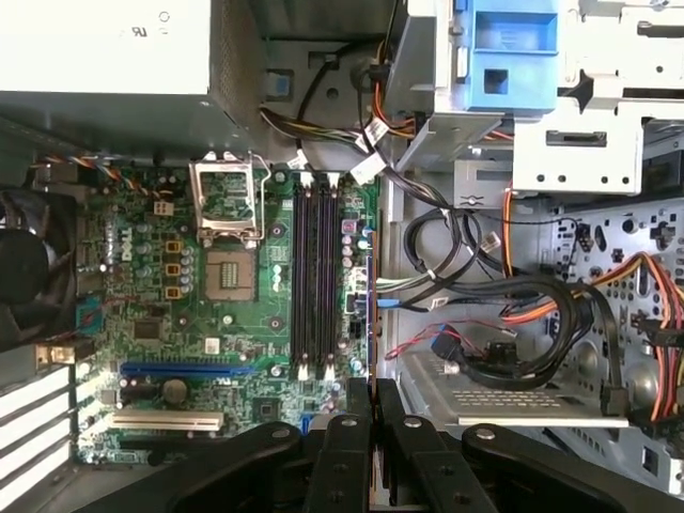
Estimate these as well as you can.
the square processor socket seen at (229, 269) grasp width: 0.041 meters
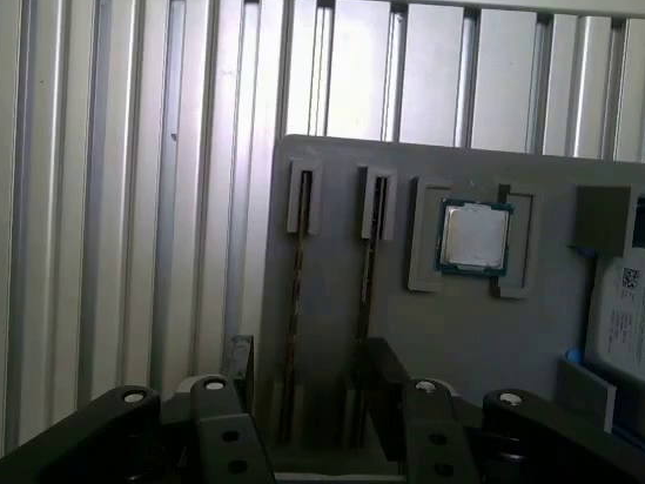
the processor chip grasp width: 0.034 meters
